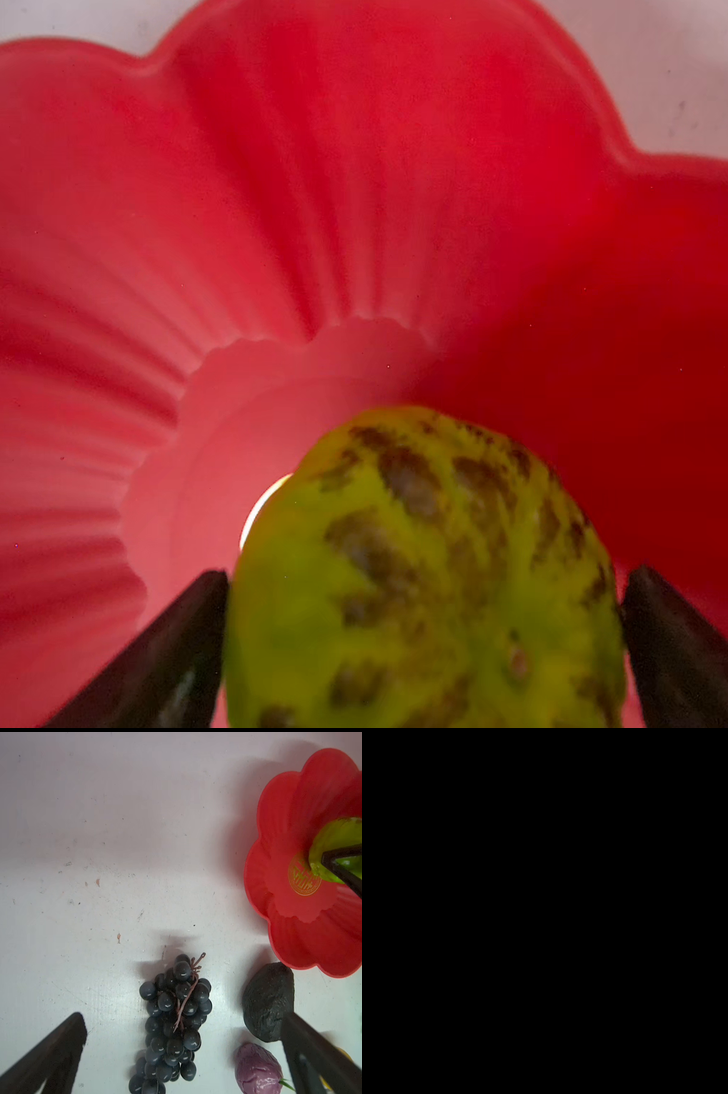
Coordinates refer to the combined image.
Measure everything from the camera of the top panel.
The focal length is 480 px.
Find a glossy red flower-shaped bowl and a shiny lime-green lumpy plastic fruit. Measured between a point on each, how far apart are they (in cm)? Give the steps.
Glossy red flower-shaped bowl: pixel (290, 155), depth ≈ 10.4 cm
Shiny lime-green lumpy plastic fruit: pixel (422, 584), depth ≈ 6.8 cm
Difference in the image plane ≈ 7.4 cm
Depth difference = 10.4 - 6.8 = 3.6 cm
Distance = sqrt(difference in the image plane^2 + depth difference^2) = sqrt(7.4^2 + 3.6^2) = 8.2 cm
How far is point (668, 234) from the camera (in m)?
0.083
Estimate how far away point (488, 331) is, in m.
0.120
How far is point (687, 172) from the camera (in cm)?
7.5
